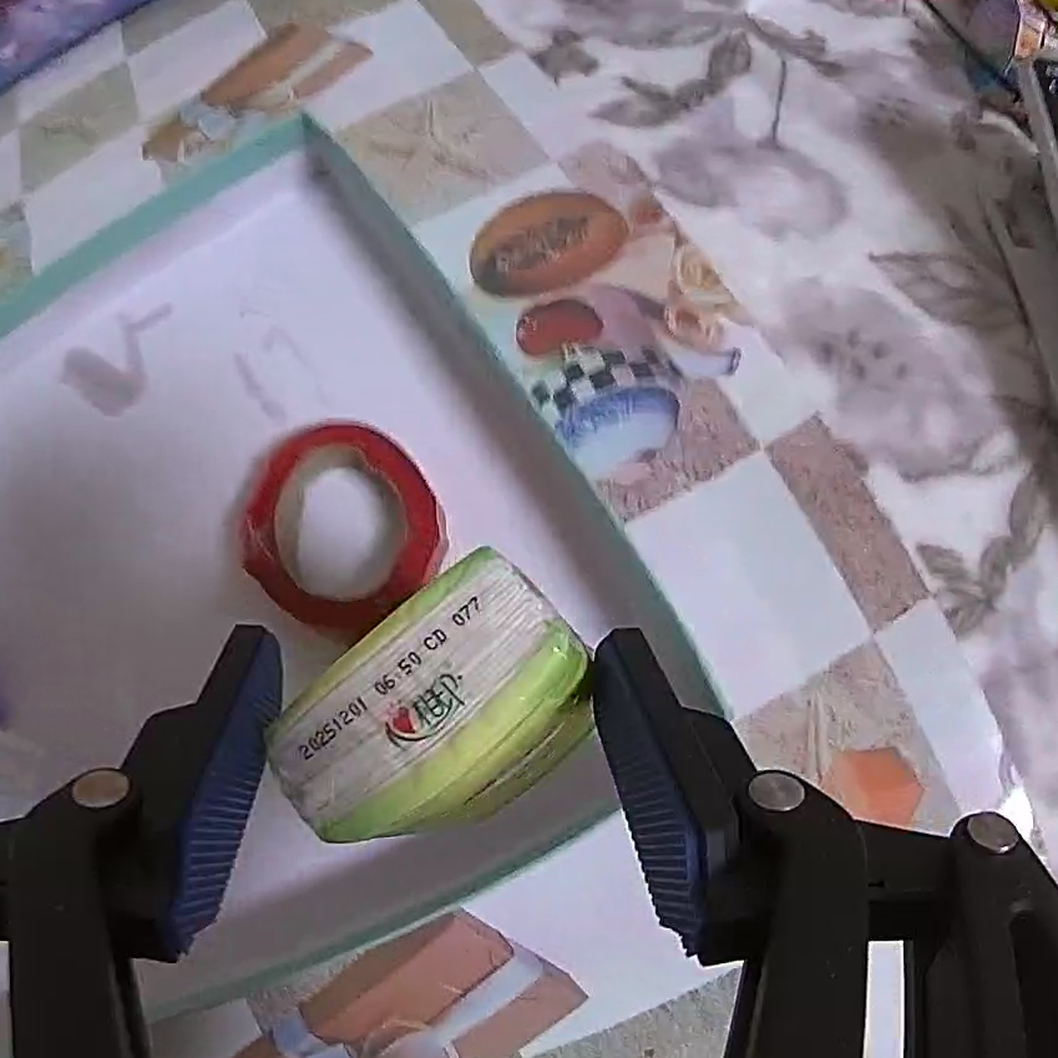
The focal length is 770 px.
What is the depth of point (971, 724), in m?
0.158
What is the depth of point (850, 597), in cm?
17.9
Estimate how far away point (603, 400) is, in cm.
21.6
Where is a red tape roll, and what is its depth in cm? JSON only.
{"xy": [287, 595], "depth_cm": 19.4}
